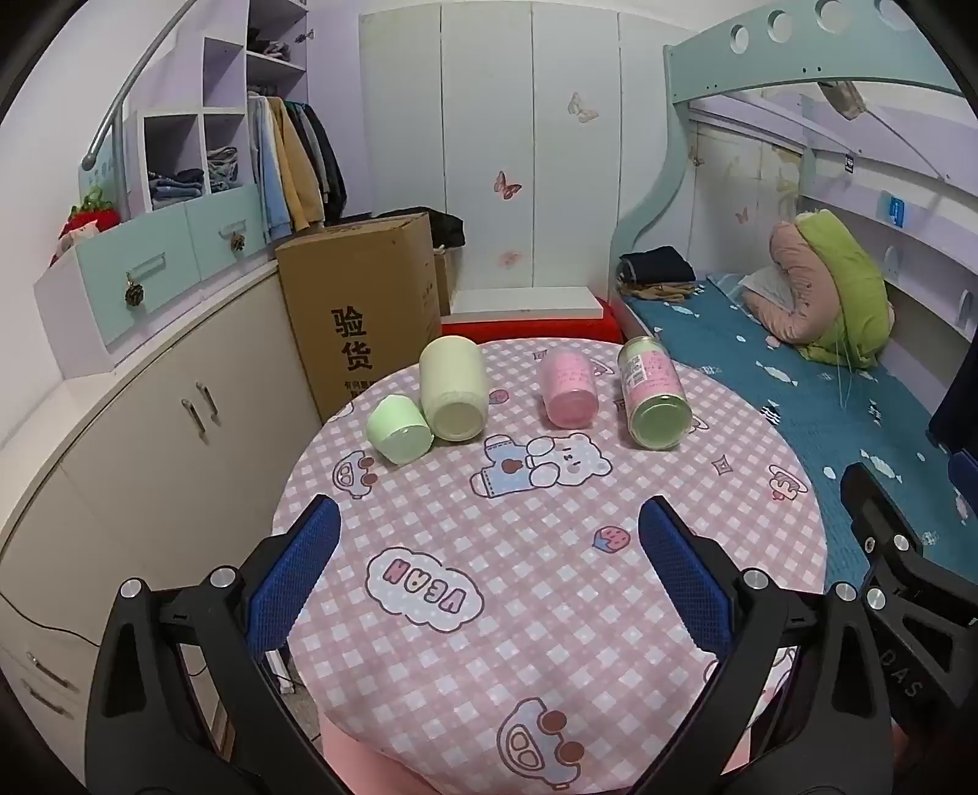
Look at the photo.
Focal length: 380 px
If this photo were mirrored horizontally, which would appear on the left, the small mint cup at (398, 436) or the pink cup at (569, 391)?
the pink cup

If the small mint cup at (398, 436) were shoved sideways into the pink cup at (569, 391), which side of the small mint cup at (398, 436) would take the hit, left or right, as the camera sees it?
right

